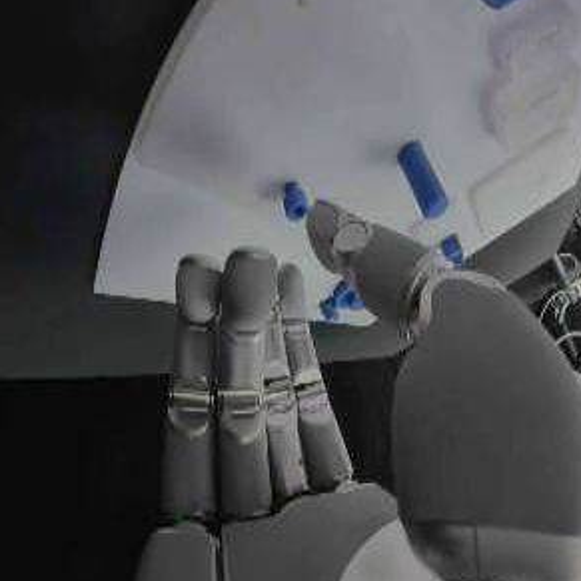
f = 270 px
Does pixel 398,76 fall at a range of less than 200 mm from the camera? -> Yep.
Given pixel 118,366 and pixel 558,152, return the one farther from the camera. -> pixel 118,366
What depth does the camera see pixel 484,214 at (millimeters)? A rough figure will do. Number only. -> 241
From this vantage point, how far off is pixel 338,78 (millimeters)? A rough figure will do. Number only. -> 117
